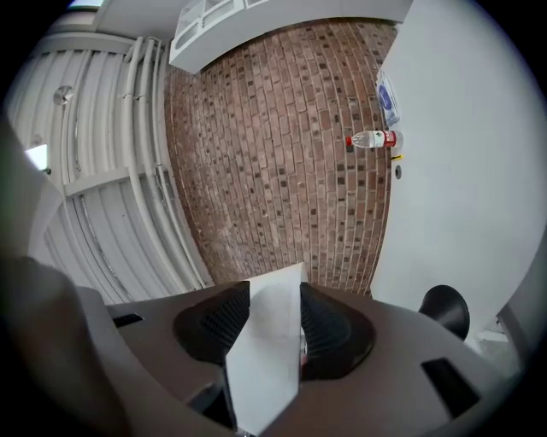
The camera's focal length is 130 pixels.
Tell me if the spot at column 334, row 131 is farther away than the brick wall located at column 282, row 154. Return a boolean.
False
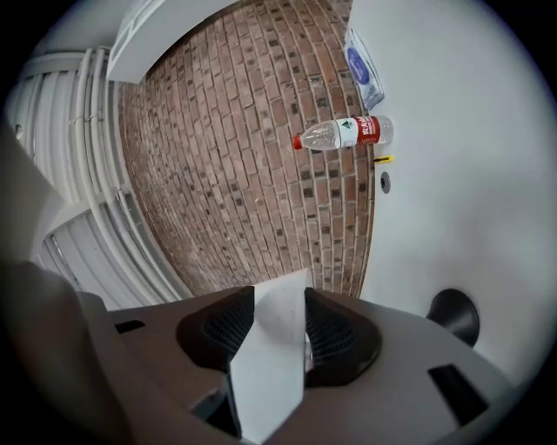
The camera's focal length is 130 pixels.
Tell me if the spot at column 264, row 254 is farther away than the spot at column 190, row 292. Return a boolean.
False
